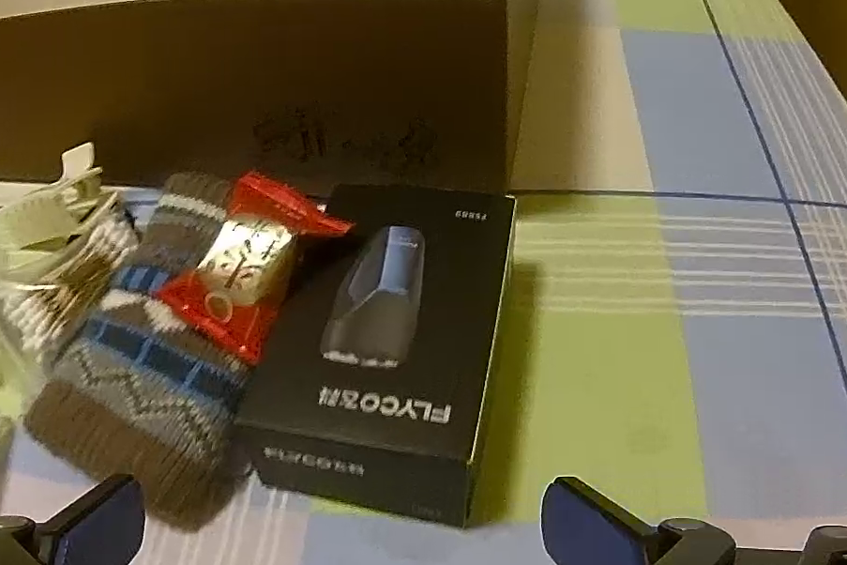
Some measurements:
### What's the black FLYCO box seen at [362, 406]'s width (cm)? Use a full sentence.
The span of the black FLYCO box seen at [362, 406] from edge to edge is 7.8 cm.

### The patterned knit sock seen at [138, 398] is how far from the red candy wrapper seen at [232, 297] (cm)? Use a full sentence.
The red candy wrapper seen at [232, 297] and the patterned knit sock seen at [138, 398] are 5.3 cm apart.

